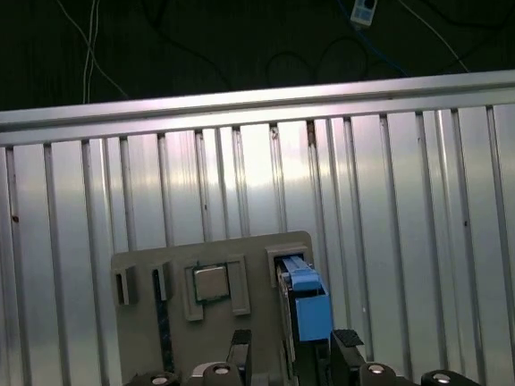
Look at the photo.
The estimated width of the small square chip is 1.3 inches.
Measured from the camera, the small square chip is 14.0 inches away.
